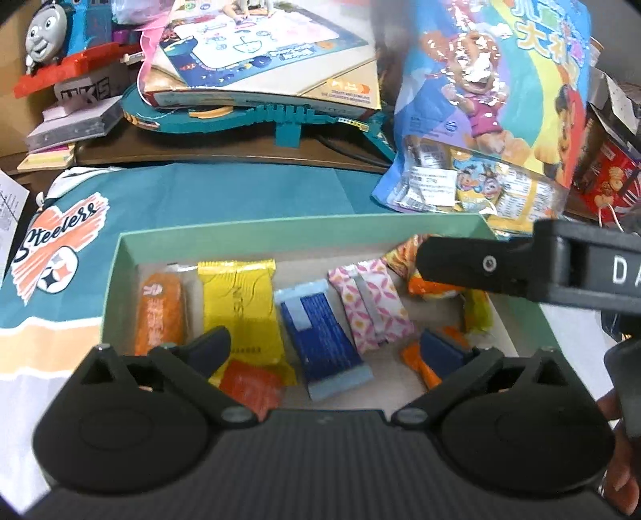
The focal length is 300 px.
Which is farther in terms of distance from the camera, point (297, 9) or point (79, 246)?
point (297, 9)

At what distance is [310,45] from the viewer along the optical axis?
1.100 ft

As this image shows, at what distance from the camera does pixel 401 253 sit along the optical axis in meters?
0.291

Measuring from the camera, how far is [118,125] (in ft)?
1.312

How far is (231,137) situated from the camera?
0.413 m

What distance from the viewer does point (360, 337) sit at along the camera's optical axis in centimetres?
24.6

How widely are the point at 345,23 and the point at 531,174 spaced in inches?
13.99

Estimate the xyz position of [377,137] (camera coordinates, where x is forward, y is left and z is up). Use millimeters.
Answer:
(409, -80, 176)

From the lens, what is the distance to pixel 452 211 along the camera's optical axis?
0.390m

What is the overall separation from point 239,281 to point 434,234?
0.216m

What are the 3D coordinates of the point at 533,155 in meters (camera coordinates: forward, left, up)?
(0.326, -0.296, 0.143)

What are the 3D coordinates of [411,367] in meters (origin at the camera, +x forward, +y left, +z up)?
(0.240, -0.077, -0.098)

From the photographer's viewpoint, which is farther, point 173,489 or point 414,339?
point 414,339

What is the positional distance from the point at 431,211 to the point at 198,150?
33.8 centimetres

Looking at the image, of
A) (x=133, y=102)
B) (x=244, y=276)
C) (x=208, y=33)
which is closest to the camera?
(x=244, y=276)

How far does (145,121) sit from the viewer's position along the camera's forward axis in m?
0.307

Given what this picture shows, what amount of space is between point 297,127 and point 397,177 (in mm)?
159

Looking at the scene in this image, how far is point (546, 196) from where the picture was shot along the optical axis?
366mm

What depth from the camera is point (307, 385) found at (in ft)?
0.697

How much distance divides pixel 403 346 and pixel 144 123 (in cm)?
40.2

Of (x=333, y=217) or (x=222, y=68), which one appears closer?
(x=333, y=217)

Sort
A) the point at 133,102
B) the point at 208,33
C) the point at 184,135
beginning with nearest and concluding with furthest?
the point at 208,33 → the point at 133,102 → the point at 184,135

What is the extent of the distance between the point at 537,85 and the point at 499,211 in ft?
0.673
